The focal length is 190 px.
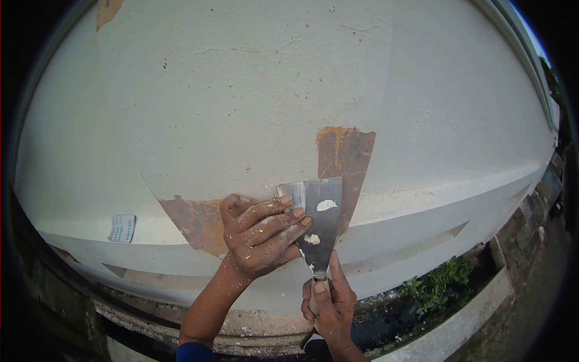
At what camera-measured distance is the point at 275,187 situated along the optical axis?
204mm

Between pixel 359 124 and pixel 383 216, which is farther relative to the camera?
pixel 383 216

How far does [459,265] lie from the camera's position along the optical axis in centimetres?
142.7

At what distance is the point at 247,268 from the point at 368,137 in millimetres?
211

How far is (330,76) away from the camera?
12.8 centimetres

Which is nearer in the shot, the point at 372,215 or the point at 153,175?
the point at 153,175

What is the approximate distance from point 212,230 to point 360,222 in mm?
233

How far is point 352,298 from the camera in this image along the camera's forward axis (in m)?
0.205

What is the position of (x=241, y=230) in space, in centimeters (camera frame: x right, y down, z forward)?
(-5.5, 4.3, 18.3)

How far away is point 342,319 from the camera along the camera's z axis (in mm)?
185

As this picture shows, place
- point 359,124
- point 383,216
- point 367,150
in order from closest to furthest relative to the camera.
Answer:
point 359,124 → point 367,150 → point 383,216

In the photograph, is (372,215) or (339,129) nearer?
(339,129)

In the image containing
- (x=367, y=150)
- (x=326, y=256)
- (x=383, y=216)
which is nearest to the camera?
(x=367, y=150)

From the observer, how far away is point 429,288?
5.080 ft

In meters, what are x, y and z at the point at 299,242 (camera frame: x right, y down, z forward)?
(0.005, 0.062, 0.212)

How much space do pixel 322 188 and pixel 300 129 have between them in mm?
73

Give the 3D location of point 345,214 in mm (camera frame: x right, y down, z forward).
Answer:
(73, 37, 259)

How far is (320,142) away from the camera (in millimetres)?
172

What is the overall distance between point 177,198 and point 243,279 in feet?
0.448

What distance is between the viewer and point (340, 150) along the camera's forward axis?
18.1cm

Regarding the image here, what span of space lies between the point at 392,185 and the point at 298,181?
226 mm

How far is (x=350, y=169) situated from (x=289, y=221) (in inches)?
3.46

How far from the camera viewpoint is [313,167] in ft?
0.634
